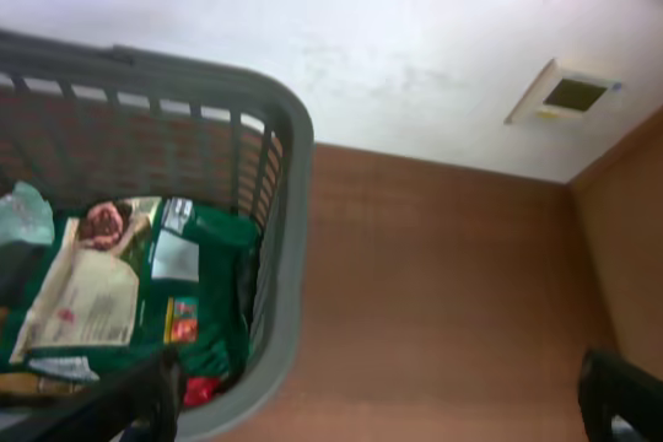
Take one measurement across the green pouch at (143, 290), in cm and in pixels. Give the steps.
Actual size ≈ 22.0 cm
Edge pixels: (30, 281), (237, 299)
Size in pixels = √((237 − 30)² + (299 − 281)²) = 208 px
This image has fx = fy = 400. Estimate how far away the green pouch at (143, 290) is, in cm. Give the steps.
Depth = focal length × actual size ÷ size in pixels = 400 × 22.0 ÷ 208 = 42.3 cm
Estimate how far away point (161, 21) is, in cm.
50.5
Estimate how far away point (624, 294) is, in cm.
68.2
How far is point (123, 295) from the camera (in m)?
0.394
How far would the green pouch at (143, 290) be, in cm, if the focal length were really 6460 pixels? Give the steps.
Depth = focal length × actual size ÷ size in pixels = 6460 × 22.0 ÷ 208 = 683.3 cm
